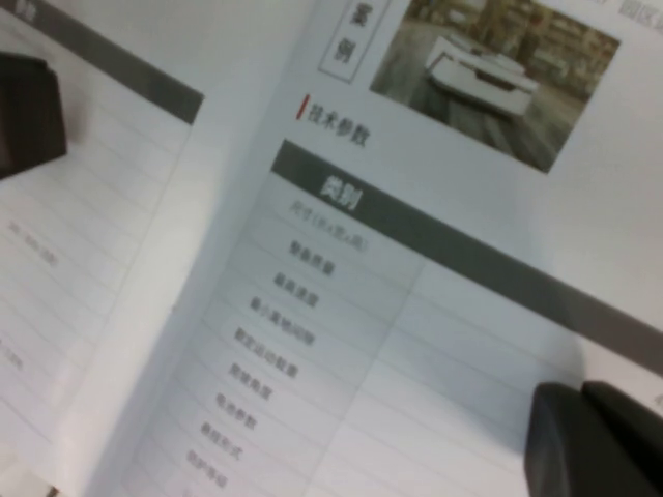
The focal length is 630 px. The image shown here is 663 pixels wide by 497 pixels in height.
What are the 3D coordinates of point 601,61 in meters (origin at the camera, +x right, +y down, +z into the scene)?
(0.050, -0.037, 0.117)

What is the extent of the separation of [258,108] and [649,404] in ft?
0.321

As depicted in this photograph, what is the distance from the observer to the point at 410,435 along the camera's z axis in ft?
0.424

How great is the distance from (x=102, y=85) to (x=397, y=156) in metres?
0.074

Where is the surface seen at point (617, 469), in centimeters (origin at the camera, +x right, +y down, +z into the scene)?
(3.9, 2.8, 8.6)

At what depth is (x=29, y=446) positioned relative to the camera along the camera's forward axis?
16.6cm

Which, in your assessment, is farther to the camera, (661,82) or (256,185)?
(256,185)

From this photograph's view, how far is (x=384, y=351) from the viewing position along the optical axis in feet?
0.427

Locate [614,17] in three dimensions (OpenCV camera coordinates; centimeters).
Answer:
(5.3, -4.5, 11.7)

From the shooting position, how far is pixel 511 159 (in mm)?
122

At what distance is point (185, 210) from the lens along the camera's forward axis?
145 millimetres

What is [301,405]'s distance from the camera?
0.136m

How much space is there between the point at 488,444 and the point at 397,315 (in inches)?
1.21

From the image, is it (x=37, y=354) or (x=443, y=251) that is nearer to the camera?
(x=443, y=251)

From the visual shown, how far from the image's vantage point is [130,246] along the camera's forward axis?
150 mm

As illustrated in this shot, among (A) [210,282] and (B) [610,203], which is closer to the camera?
(B) [610,203]

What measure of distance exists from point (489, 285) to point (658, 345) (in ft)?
0.102

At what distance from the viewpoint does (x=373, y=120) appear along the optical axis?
13.0cm

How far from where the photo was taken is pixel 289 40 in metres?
0.137

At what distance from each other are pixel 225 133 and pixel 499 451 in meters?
0.089
